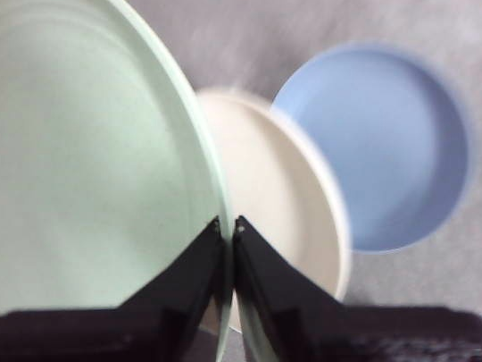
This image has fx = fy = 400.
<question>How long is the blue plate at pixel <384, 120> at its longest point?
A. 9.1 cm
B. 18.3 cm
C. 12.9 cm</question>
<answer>B</answer>
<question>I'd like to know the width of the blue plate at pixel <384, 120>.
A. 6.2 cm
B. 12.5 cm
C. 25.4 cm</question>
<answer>B</answer>
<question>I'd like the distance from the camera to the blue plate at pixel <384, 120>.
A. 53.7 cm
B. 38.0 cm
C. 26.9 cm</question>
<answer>B</answer>
